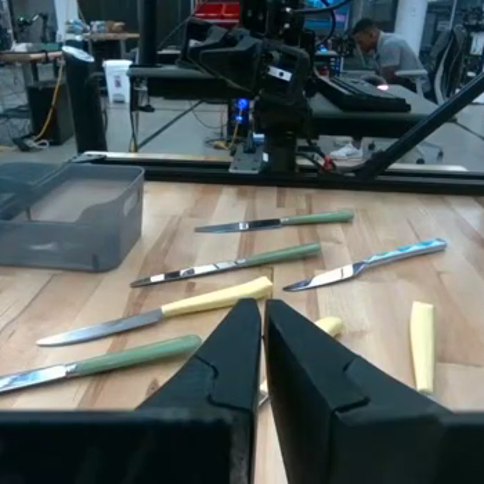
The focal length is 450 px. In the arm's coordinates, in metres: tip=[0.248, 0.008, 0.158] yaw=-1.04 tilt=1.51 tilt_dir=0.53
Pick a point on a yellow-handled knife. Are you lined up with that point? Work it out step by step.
Yellow-handled knife: at (169, 307)
Spot straight below the gripper: below the picture
Offset right in the picture ≈ -0.054 m
Offset up in the picture ≈ 0.257 m
Picture right, in the arm's axes = (cos(yaw), sin(yaw)) = (cos(-1.04), sin(-1.04)) = (0.506, -0.862)
Picture up, in the arm's axes = (-sin(yaw), cos(yaw)) = (0.862, 0.506)
Move = offset right * picture right + offset up * picture up = -0.054 * (0.506, -0.862) + 0.257 * (0.862, 0.506) = (0.194, 0.177) m
Goal = tip + move = (0.248, 0.008) + (0.194, 0.177) = (0.442, 0.185) m
Distance to move = sqrt(0.194^2 + 0.177^2) = 0.263 m
Lined up (within 0.02 m)? 0.263 >= 0.02, so no
